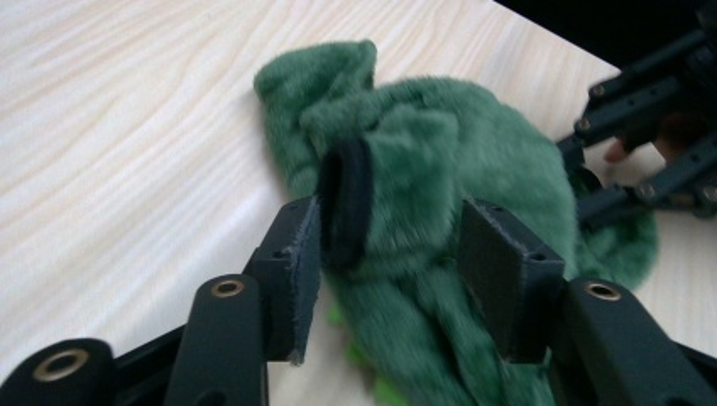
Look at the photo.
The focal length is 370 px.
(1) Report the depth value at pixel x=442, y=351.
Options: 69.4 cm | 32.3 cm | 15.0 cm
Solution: 15.0 cm
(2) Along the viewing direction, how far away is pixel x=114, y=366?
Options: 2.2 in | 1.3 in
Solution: 2.2 in
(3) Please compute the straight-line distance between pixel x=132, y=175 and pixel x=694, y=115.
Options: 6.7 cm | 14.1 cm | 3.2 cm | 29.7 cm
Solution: 29.7 cm
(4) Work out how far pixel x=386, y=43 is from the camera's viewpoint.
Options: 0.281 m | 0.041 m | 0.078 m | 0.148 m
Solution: 0.281 m
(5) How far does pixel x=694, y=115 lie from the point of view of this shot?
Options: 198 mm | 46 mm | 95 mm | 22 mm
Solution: 198 mm
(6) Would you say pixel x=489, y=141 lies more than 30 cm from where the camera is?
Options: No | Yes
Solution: No
